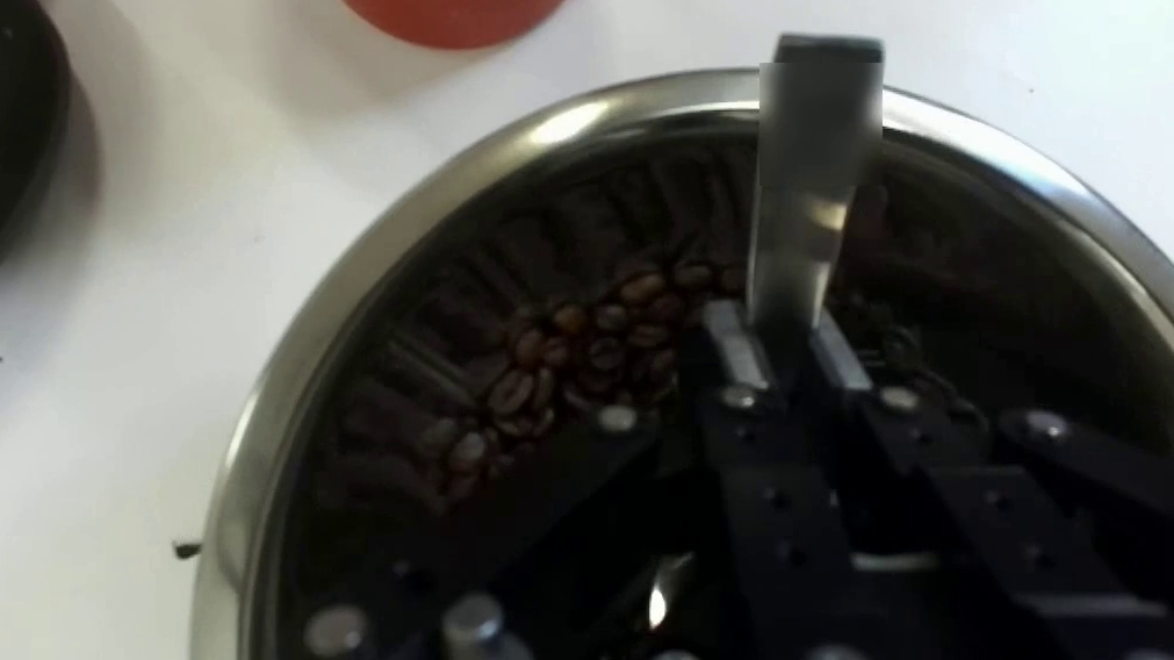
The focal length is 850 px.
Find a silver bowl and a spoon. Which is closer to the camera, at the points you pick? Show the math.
Silver bowl: pixel (563, 124), depth ≈ 17.5 cm
Spoon: pixel (802, 220), depth ≈ 14.2 cm
Depths: 14.2 < 17.5
Answer: spoon
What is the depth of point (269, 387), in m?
0.165
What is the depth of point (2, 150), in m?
0.206
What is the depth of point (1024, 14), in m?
0.259
